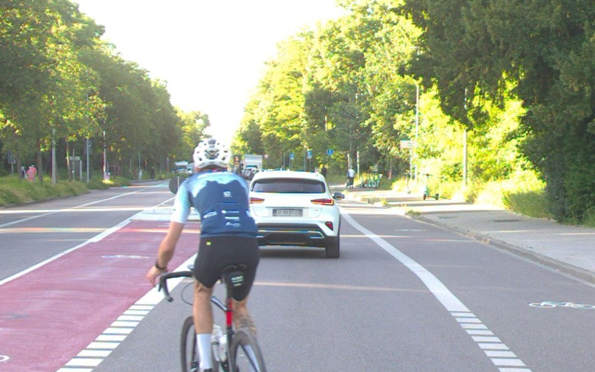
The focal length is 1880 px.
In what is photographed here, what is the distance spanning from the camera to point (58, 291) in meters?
22.1

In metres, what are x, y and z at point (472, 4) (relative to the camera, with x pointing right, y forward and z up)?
(4.30, 46.29, 4.43)

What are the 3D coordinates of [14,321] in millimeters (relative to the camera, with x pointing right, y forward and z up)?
(-2732, 18226, -1293)

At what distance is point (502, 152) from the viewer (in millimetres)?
77546

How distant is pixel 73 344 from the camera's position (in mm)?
15984

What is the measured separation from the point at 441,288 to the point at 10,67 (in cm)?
3885

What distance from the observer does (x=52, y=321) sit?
18344mm

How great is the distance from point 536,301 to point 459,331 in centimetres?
457

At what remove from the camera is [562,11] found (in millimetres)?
44234

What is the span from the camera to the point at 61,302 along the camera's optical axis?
20512 millimetres

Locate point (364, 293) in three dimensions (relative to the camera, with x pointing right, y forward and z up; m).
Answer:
(0.82, 23.26, -1.32)

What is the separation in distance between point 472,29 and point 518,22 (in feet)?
11.5

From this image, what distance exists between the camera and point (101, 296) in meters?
21.5

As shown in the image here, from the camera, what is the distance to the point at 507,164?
77.3 m

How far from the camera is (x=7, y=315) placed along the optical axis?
61.3 ft
